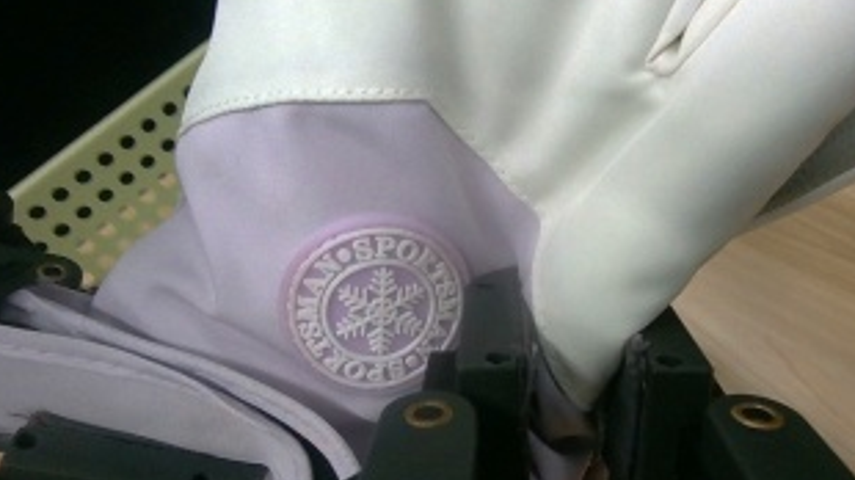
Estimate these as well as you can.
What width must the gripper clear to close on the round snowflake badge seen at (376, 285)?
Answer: Roughly 25 millimeters.
